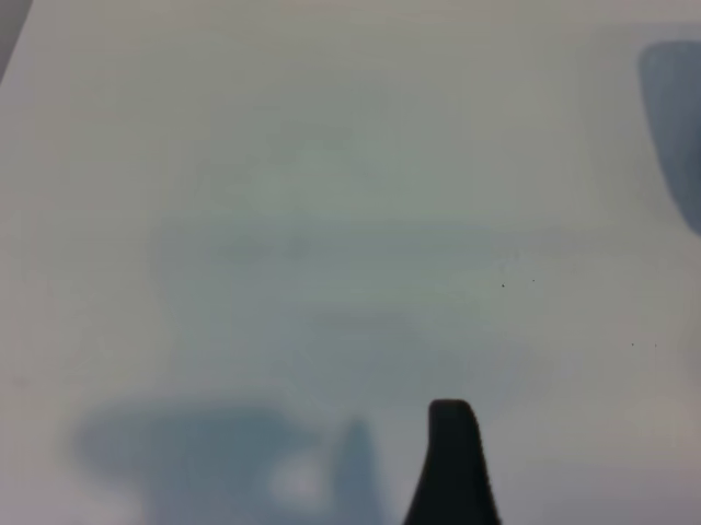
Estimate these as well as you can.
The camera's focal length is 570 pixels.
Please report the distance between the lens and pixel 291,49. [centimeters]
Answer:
43.1 cm
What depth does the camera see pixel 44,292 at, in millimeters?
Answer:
338 mm
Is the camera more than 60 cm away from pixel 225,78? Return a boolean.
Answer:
false
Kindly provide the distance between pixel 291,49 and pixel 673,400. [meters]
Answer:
0.346 m
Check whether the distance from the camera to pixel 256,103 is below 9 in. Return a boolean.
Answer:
false
